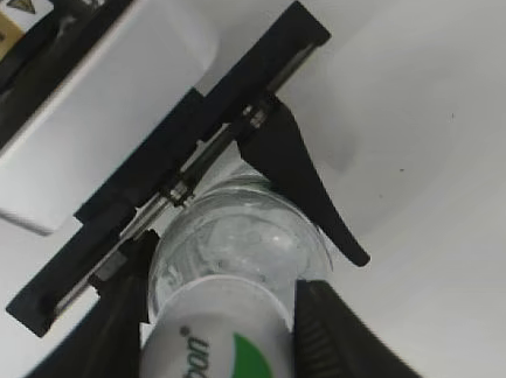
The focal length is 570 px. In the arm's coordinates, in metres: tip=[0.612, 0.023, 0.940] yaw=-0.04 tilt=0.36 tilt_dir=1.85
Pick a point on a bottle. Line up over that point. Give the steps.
Bottle: pixel (234, 254)
Going straight down, the gripper lands at: (219, 323)
Offset right in the image ≈ 0.001 m
Offset up in the image ≈ 0.007 m
Image right, in the arm's axes = (cos(yaw), sin(yaw)) = (cos(-0.04), sin(-0.04)) = (0.999, -0.040)
Image up, in the arm's axes = (-sin(yaw), cos(yaw)) = (0.040, 0.999)
Move = offset right · image right + offset up · image up = 0.001 · (0.999, -0.040) + 0.007 · (0.040, 0.999) = (0.001, 0.007) m
New position = tip + move = (0.612, 0.023) + (0.001, 0.007) = (0.613, 0.030) m
Length of the move = √(0.001² + 0.007²) = 0.007 m
Lined up before the move (within 0.02 m)? 0.007 < 0.02, so yes
